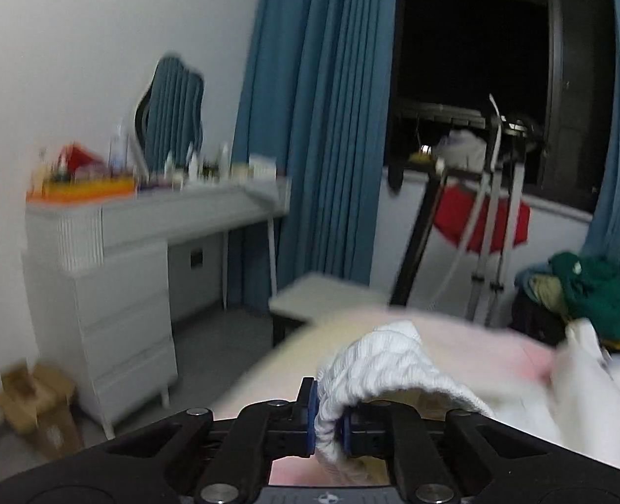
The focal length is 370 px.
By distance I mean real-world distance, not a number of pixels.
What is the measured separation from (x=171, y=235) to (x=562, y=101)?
1958 millimetres

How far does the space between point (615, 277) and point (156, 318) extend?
1.852 m

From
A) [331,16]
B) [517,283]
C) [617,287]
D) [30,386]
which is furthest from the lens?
[331,16]

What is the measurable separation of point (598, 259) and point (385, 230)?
108.4 centimetres

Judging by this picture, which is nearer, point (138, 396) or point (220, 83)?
point (138, 396)

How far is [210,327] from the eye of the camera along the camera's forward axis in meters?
1.965

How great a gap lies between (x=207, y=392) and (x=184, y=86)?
4.431 feet

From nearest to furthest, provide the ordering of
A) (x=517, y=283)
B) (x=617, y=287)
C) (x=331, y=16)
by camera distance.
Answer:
(x=617, y=287) < (x=517, y=283) < (x=331, y=16)

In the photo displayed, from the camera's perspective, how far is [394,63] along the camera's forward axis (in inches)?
70.35

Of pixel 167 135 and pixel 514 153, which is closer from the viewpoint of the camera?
pixel 514 153

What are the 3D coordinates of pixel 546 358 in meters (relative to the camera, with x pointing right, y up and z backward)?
(0.406, -0.172, -0.518)

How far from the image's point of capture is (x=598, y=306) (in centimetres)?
105.4

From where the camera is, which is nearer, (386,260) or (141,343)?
(141,343)

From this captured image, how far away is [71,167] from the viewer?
1.037m

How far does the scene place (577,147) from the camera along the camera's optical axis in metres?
1.508

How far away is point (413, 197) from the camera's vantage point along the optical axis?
181.6 centimetres

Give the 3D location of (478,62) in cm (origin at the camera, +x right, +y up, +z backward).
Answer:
(90.4, 108.4, -170.0)

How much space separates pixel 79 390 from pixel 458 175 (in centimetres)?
185.5

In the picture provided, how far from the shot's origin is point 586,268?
47.63 inches

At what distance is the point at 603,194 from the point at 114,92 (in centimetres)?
216.0

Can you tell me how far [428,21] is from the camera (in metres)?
1.757

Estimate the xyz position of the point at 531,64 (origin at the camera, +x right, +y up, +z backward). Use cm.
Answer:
(116.3, 106.6, -154.8)

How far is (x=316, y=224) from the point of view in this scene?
1948 mm
